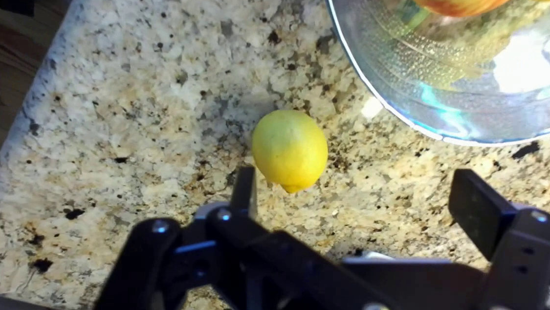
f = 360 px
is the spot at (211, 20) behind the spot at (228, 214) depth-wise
Yes.
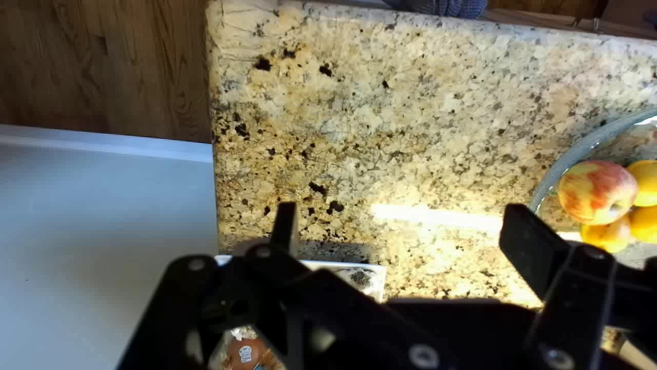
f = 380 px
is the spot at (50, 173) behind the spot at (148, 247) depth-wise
Yes.
